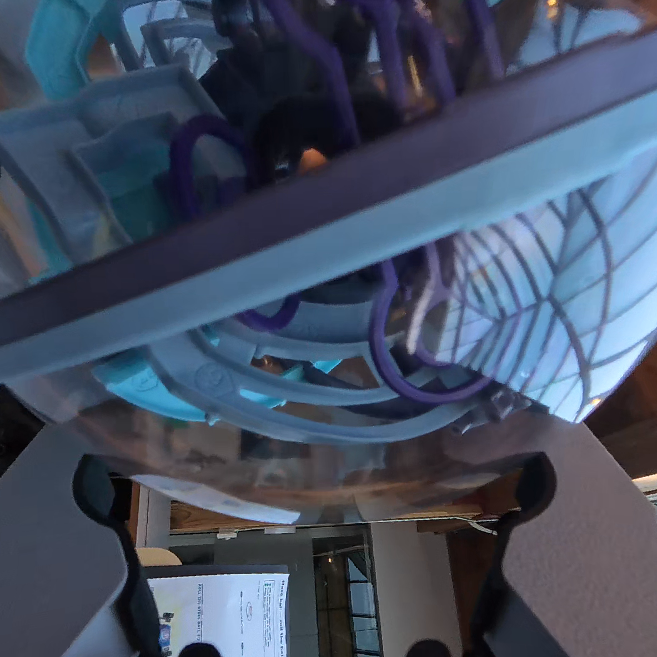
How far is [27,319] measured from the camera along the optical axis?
0.06 m

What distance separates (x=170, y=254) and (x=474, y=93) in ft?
0.12

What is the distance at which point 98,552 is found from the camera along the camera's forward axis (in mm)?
68

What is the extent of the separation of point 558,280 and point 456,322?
1.6cm

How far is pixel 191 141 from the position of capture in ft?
0.22

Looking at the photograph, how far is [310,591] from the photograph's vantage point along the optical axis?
3.78 meters

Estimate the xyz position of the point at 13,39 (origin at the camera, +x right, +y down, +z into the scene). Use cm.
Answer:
(-4.2, -3.7, 6.7)

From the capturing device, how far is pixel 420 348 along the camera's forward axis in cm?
7.0

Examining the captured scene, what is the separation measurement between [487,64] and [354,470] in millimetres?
65

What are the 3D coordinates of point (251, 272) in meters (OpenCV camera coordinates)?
(-0.008, -0.005, 0.051)

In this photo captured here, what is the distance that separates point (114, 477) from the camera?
72.53 inches

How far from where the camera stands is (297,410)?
7.8 cm

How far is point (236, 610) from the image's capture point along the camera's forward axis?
2.045ft

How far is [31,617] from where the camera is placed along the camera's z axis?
0.188 feet

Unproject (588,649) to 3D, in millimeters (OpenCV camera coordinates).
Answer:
(35, 44, 54)
